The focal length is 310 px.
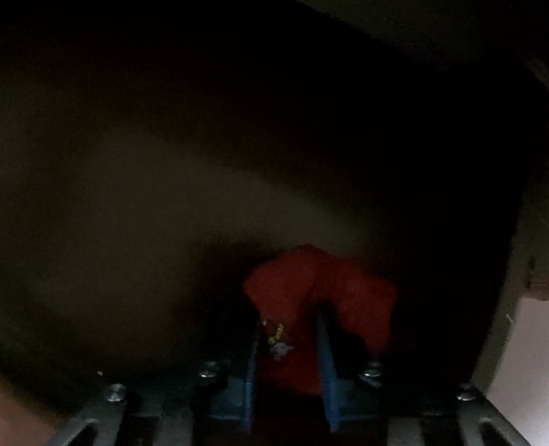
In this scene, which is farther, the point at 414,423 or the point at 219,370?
the point at 219,370

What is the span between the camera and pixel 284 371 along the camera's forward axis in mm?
102

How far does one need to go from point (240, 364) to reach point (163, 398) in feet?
0.08

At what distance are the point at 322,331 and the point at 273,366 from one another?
0.078ft

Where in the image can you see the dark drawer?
(132, 186)

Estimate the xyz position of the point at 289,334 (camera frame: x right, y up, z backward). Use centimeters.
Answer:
(0.5, -3.9, -10.2)

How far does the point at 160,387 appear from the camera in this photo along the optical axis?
0.220ft

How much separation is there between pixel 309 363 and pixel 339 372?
3.0 cm

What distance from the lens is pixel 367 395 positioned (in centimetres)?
6.5

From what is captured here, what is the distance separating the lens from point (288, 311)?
102 millimetres

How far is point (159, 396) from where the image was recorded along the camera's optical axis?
6.4 centimetres

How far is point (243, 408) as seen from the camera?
6.3cm

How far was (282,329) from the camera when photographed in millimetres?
101

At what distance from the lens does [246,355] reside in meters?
0.08

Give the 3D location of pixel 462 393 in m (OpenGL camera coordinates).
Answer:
(0.049, -0.044, -0.060)
